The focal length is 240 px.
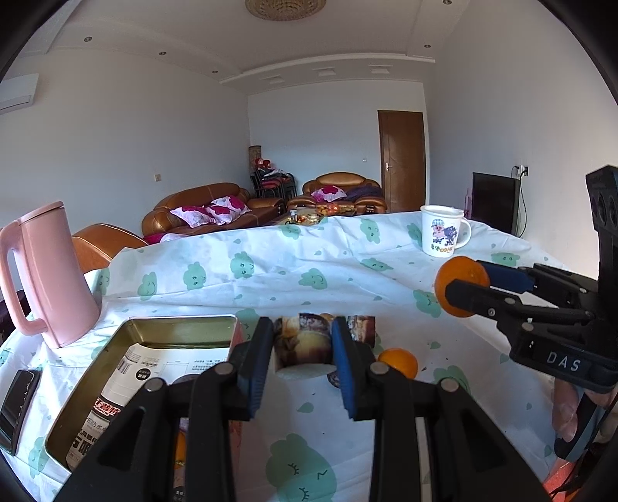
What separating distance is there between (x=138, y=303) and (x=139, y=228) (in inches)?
99.49

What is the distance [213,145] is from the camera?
3338mm

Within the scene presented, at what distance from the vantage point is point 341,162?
4.119m

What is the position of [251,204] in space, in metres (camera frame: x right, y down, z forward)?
(-0.793, -0.925, 3.523)

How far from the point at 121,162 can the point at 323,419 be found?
2.879 meters

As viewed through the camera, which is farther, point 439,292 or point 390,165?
point 390,165

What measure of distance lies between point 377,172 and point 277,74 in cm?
261.1

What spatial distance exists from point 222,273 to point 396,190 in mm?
4357

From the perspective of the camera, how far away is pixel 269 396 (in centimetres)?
18.2

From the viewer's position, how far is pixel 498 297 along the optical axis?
0.326 ft

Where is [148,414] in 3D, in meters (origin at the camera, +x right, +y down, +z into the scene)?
(-0.047, 0.046, 0.050)

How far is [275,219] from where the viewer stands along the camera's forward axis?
10.474 feet

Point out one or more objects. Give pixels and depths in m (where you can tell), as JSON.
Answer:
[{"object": "small orange", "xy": [399, 360], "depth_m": 0.174}, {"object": "held orange", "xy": [456, 269], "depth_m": 0.141}, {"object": "small printed snack packet", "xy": [304, 349], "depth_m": 0.108}, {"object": "printed pack", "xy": [131, 386], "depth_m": 0.173}, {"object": "open pink tin", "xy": [181, 322], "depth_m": 0.222}, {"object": "pink kettle", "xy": [46, 278]}]

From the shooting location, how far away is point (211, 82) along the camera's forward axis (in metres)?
2.908

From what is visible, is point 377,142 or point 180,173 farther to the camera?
point 377,142

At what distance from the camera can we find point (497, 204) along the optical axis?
1.318 meters

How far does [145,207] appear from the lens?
2.279 meters

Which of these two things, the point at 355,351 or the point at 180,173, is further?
the point at 180,173
